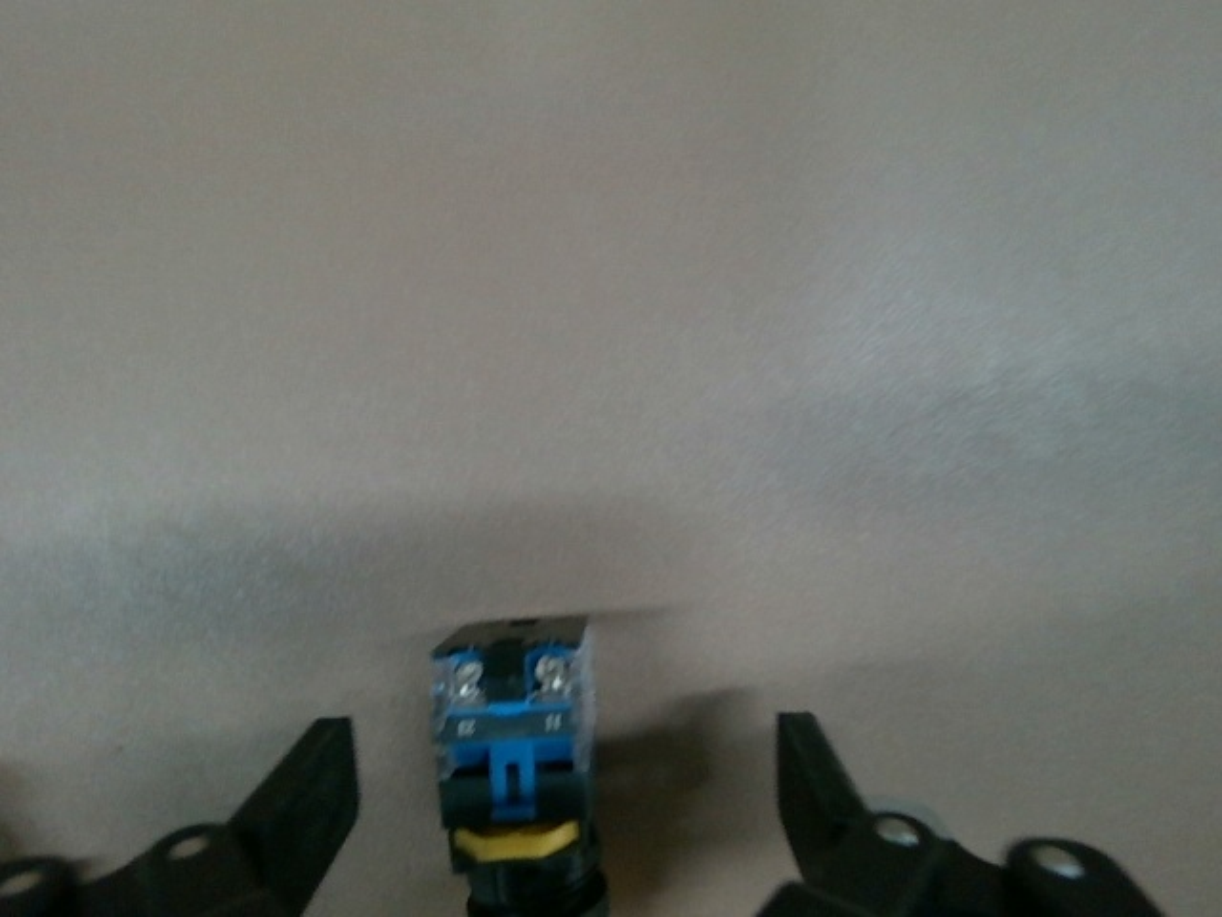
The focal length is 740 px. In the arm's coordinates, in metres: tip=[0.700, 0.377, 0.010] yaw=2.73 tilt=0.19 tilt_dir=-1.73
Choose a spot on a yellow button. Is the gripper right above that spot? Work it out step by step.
Yellow button: at (512, 734)
Where the gripper would land: (566, 730)
Offset right in the image ≈ -0.008 m
Offset up in the image ≈ 0.006 m
Image right, in the arm's axes = (cos(yaw), sin(yaw)) = (cos(2.73), sin(2.73)) = (-0.916, 0.400)
Image up, in the arm's axes = (-sin(yaw), cos(yaw)) = (-0.400, -0.916)
Move = offset right × image right + offset up × image up = -0.008 × (-0.916, 0.400) + 0.006 × (-0.400, -0.916) = (0.005, -0.009) m
Target = tip + move = (0.700, 0.377) + (0.005, -0.009) = (0.705, 0.368) m
Length of the move = √(0.005² + (-0.009)²) = 0.010 m
Lined up (within 0.02 m)? 0.010 < 0.02, so yes
